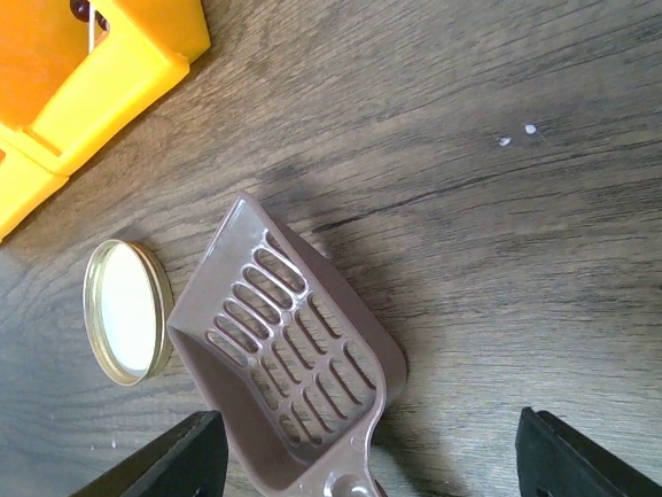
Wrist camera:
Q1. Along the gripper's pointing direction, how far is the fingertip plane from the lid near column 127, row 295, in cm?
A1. It's 16.3 cm.

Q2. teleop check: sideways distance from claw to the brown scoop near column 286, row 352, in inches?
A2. 1.4 in left or so.

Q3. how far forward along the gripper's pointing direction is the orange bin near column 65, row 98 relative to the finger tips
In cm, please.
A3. Approximately 14.7 cm.

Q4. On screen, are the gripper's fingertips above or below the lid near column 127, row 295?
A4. In the frame, the gripper's fingertips are below the lid near column 127, row 295.

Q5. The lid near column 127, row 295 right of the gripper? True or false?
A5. False

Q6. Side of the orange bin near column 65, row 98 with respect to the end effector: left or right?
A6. Left.

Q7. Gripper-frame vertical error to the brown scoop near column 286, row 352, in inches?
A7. It's 1.7 in down.

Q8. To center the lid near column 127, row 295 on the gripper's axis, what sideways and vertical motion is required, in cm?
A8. Move the gripper 14.5 cm left and 5.3 cm down.

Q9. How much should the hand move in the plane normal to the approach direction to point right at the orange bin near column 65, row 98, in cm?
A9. You'd move 14.1 cm left and 5.9 cm up.

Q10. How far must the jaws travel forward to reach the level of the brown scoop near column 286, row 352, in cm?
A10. Approximately 9.1 cm.

